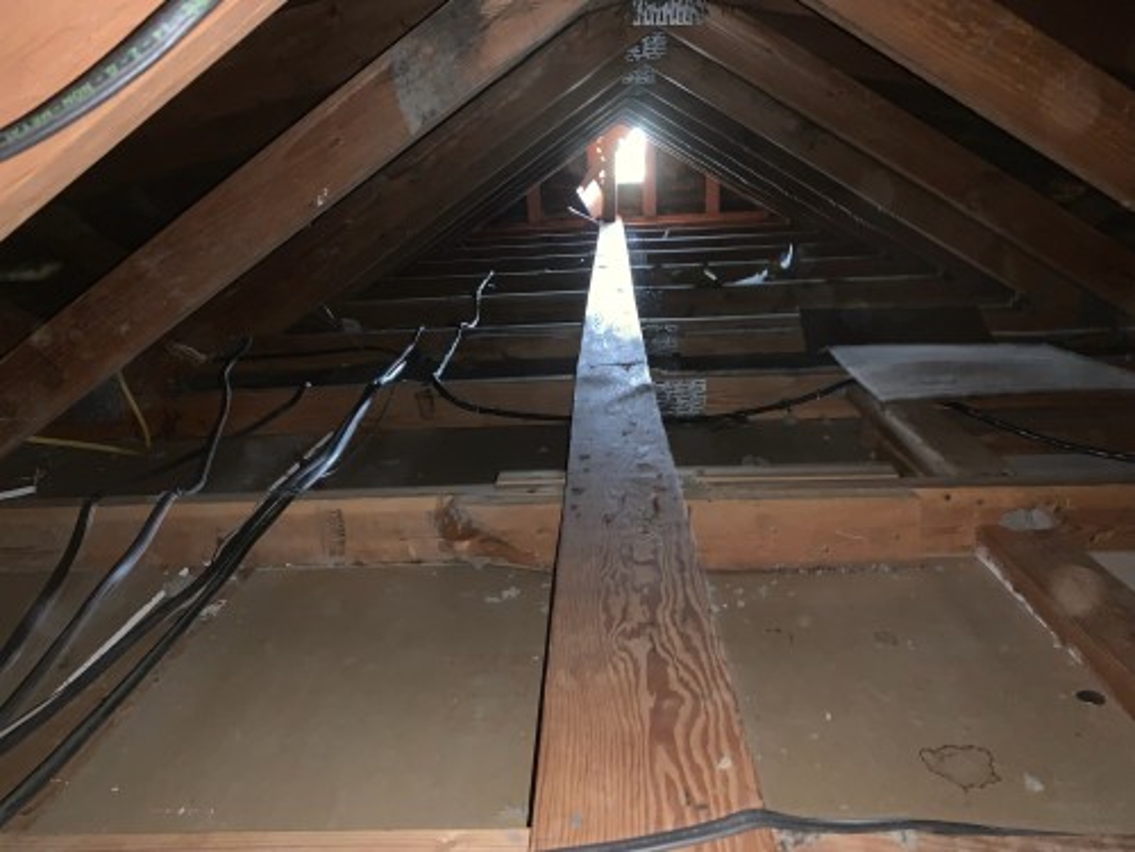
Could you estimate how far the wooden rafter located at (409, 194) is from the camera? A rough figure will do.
2.2 m
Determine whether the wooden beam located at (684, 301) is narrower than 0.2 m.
yep
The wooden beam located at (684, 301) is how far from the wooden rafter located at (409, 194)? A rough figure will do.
0.8 m
